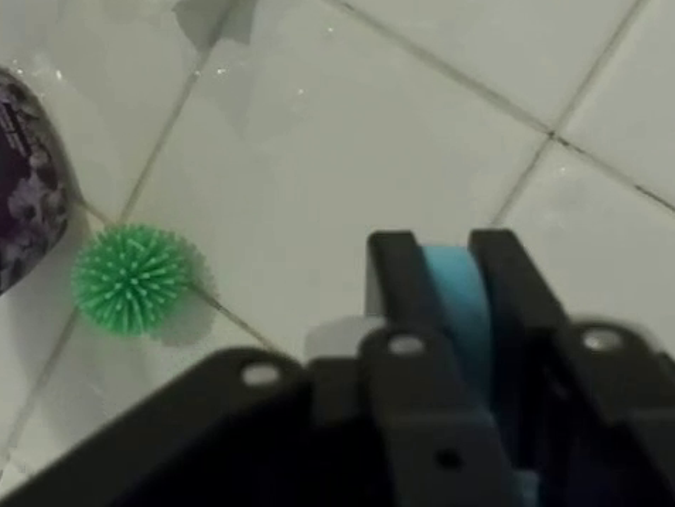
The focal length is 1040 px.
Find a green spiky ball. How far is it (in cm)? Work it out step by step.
Pixel: (135, 264)
Opposite edges: (96, 326), (162, 230)
Span in pixels = √((162 - 96)² + (326 - 230)²) = 116 px
Actual span ≈ 3.8 cm
Depth = focal length · actual span / span in pixels = 1040 · 3.8 / 116 = 34.1 cm
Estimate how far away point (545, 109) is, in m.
0.30
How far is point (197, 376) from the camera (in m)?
0.12
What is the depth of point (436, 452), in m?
0.10
